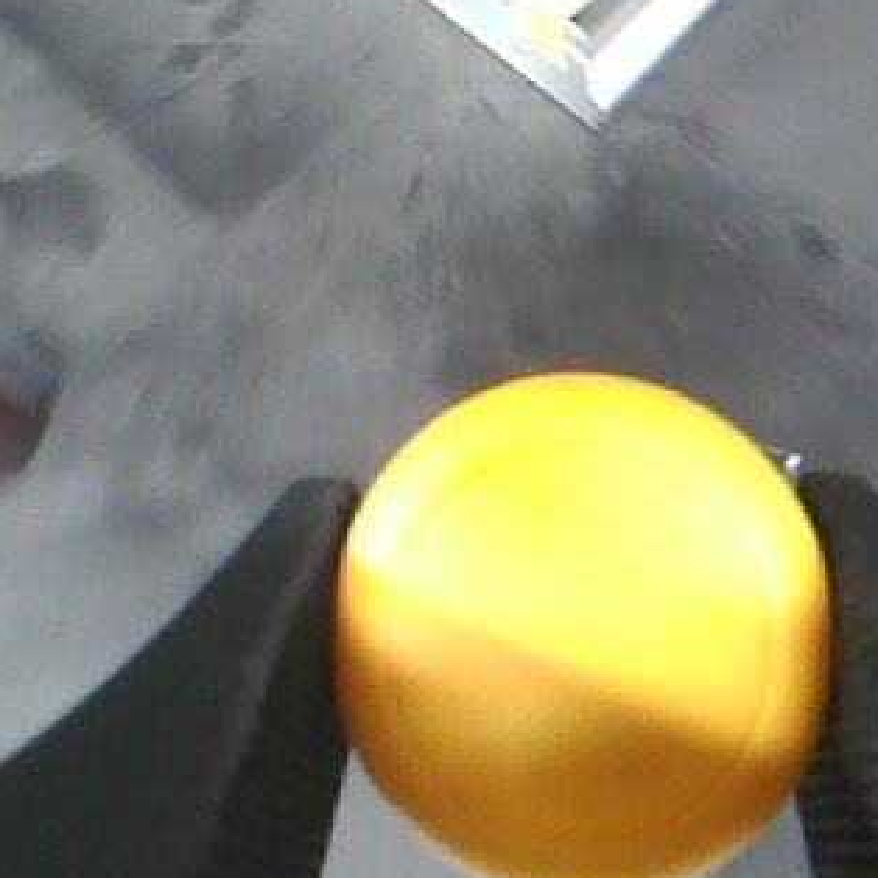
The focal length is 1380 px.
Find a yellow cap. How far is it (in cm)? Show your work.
Location: (585, 602)
Edges: (339, 638), (829, 638)
Size in the image = 829 - 339 = 490 px
True size ≈ 3.6 cm
Depth = focal length × true size / size in the image = 1380 × 3.6 / 490 = 10.1 cm
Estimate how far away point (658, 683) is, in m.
0.100
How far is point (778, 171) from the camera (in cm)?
31.2
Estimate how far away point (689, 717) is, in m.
0.100
